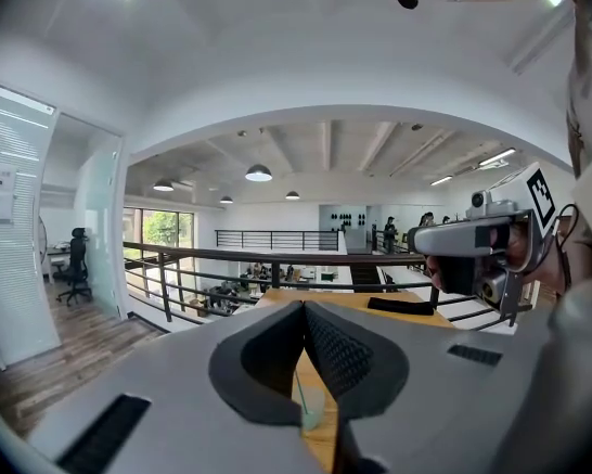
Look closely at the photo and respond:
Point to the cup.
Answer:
(309, 414)

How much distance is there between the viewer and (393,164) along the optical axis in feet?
16.41

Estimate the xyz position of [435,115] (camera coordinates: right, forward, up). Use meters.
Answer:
(1.135, 0.857, 0.970)

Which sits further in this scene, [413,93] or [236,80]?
[236,80]

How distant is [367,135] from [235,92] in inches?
147.08

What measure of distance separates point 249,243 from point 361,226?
4.88m

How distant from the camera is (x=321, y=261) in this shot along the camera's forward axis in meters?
1.14

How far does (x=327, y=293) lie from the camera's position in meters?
1.03

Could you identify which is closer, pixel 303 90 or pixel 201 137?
pixel 303 90

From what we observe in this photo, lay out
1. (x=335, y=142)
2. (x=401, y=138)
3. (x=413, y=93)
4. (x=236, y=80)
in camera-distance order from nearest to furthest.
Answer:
(x=413, y=93), (x=236, y=80), (x=401, y=138), (x=335, y=142)

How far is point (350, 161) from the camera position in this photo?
5.27 m

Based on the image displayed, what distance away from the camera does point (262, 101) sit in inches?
41.99

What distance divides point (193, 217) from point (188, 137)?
5.96 meters

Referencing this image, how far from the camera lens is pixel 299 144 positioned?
168.38 inches

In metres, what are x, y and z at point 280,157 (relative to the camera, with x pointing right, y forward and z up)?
(-0.526, 4.889, 2.546)

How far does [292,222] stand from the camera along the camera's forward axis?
6697 mm

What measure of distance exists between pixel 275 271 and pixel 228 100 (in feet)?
5.06

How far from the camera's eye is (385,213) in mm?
6258
